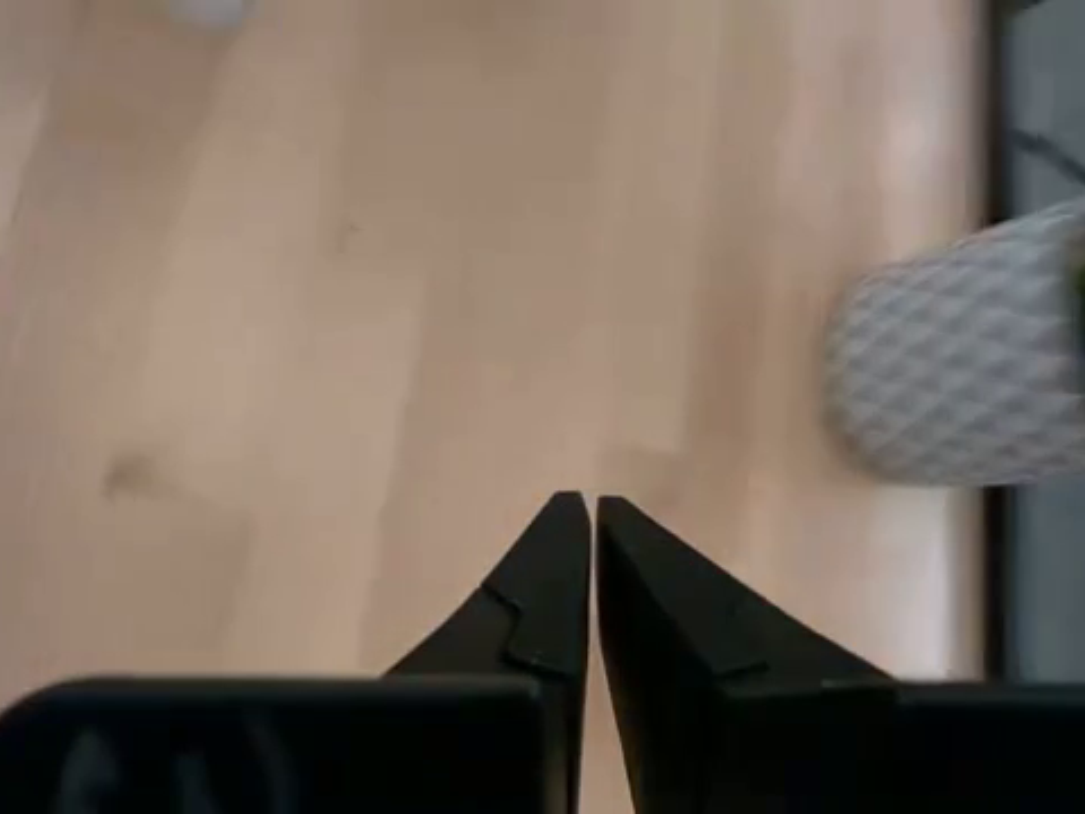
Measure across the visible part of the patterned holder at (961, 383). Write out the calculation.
Physical size ≈ 12.4 cm
Edge pixels: (981, 233), (985, 484)
Apparent size = √((985 − 981)² + (484 − 233)²) = 251 px
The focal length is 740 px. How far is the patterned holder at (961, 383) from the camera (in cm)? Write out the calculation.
Depth = focal length × physical size / apparent size = 740 × 12.4 / 251 = 36.6 cm
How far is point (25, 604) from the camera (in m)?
0.223
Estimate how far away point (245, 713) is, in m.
0.033
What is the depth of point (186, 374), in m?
0.255
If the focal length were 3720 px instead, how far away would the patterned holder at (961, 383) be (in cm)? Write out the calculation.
Depth = focal length × physical size / apparent size = 3720 × 12.4 / 251 = 183.8 cm
